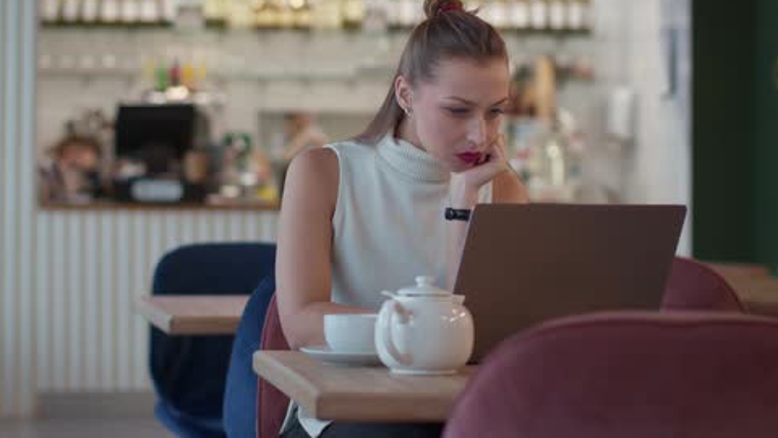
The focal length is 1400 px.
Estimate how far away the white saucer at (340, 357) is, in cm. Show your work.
Opposite edges: (299, 351), (380, 361)
Actual span ≈ 10.2 cm
Apparent span = √((380 − 299)² + (361 − 351)²) = 82 px
Distance = focal length × actual span ÷ apparent span = 1400 × 10.2 ÷ 82 = 174.1 cm
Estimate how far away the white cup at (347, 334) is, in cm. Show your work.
Opposite edges: (323, 333), (374, 333)
Actual span ≈ 6.4 cm
Apparent span = 374 − 323 = 51 px
Distance = focal length × actual span ÷ apparent span = 1400 × 6.4 ÷ 51 = 175.7 cm
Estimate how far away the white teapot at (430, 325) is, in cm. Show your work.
Opposite edges: (374, 328), (474, 327)
Actual span ≈ 11.7 cm
Apparent span = √((474 − 374)² + (328 − 327)²) = 100 px
Distance = focal length × actual span ÷ apparent span = 1400 × 11.7 ÷ 100 = 163.8 cm
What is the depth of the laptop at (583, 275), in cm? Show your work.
Opposite edges: (454, 284), (666, 284)
Actual span ≈ 26.5 cm
Apparent span = 666 − 454 = 212 px
Distance = focal length × actual span ÷ apparent span = 1400 × 26.5 ÷ 212 = 175.0 cm
